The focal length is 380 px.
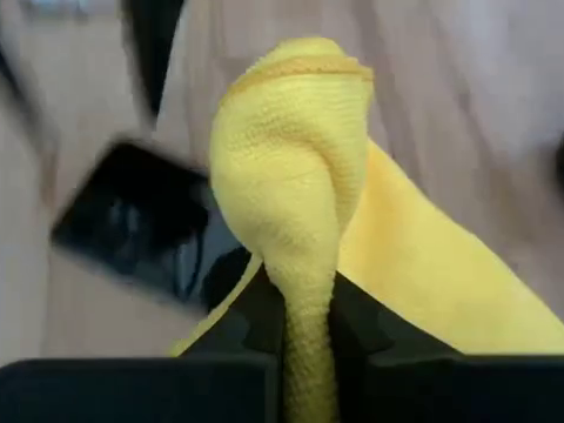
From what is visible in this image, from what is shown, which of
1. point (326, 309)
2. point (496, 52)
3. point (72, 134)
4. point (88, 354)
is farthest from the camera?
point (496, 52)

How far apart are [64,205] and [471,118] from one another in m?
0.285

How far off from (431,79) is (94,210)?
0.852 ft

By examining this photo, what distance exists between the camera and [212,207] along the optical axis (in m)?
0.221

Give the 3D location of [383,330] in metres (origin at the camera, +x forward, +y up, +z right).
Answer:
(0.065, -0.020, 0.017)

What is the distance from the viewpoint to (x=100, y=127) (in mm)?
227

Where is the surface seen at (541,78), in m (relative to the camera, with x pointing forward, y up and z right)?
(0.327, 0.111, 0.216)

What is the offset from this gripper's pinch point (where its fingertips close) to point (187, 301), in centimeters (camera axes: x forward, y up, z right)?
(8.8, -2.9, -5.5)

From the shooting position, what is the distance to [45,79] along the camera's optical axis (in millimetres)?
231

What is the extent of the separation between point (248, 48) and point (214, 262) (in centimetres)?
16.1

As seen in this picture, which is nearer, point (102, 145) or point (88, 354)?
point (88, 354)

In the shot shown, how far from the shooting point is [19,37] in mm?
239

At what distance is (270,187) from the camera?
0.078 metres

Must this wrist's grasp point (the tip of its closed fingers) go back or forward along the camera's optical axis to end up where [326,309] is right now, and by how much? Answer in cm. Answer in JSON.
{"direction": "back", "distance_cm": 3.2}

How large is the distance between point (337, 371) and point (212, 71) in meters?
0.236

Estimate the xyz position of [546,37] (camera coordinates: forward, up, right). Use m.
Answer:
(0.349, 0.155, 0.236)

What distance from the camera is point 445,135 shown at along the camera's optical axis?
28.1cm

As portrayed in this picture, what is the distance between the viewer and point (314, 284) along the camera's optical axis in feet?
0.257

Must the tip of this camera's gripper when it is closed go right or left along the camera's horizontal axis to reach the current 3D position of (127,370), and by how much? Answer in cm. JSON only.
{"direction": "left", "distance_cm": 1.8}

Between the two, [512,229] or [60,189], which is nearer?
[60,189]

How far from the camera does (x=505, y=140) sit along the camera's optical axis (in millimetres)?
290

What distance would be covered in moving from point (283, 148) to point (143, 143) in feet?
0.568

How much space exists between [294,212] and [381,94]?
0.234 metres

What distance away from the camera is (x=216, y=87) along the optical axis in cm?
25.6

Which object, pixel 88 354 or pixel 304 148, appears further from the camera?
pixel 88 354

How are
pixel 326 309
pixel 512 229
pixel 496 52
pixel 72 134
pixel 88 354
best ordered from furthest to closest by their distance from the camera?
pixel 496 52 > pixel 512 229 > pixel 72 134 > pixel 88 354 > pixel 326 309

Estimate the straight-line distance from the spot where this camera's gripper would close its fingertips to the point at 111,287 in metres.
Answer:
0.127
